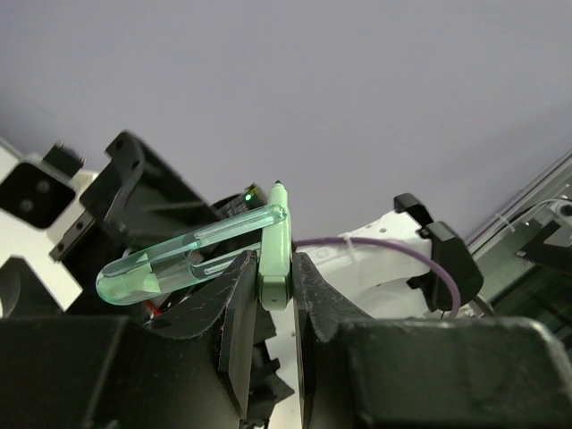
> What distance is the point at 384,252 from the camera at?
around 0.352 m
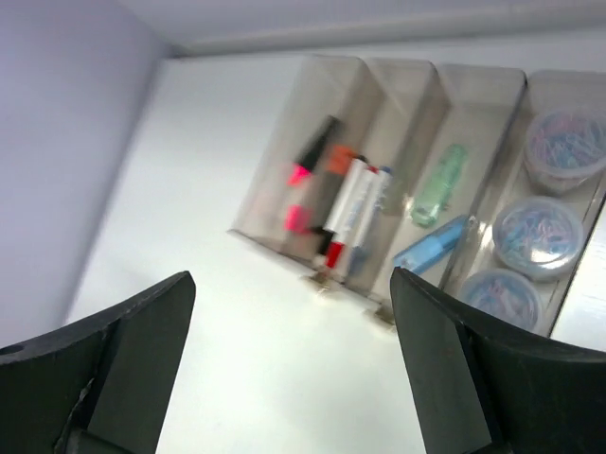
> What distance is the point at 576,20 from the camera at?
around 0.365 m
